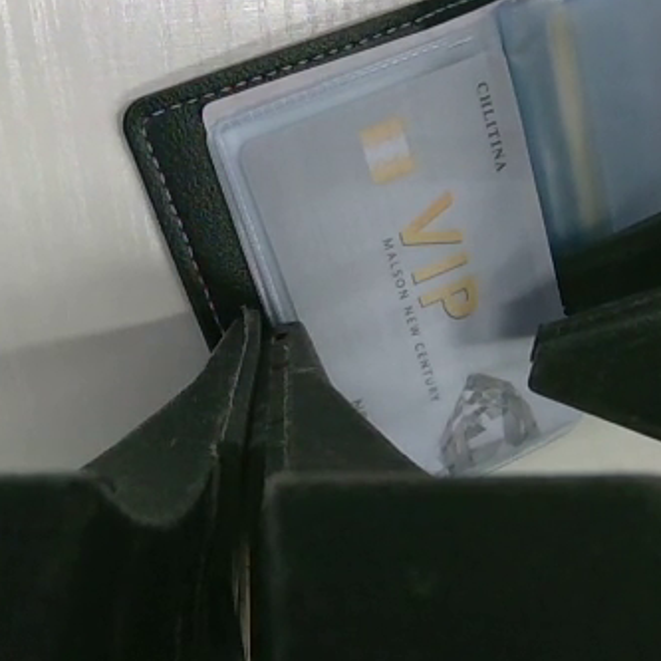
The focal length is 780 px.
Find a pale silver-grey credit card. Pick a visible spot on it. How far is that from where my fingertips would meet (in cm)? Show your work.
Where the fingertips would meet: at (275, 340), depth ≈ 14.9 cm
Pale silver-grey credit card: at (380, 191), depth ≈ 15.3 cm
Forward = object depth − fingertip depth = 15.3 − 14.9 = 0.4 cm
Right of the fingertips ≈ 2.0 cm
Down from the fingertips ≈ -2.9 cm
Distance = √(forward² + right² + down²) = √(0.4² + 2.0² + (-2.9)²) = 3.5 cm
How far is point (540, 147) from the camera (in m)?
0.159
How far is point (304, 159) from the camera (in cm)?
14.8
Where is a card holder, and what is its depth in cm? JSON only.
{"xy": [165, 128], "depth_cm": 13.7}
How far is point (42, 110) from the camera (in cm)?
13.1
